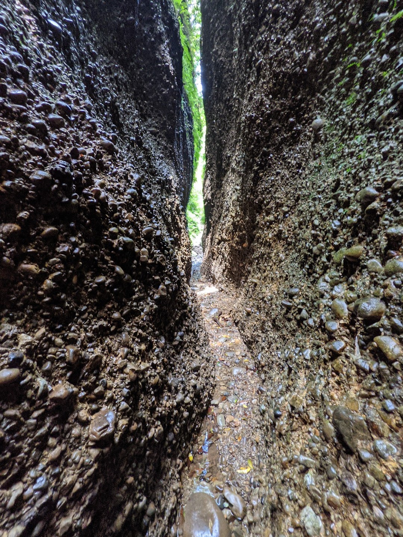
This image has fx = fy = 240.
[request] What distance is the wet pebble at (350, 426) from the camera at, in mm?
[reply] about 585 mm
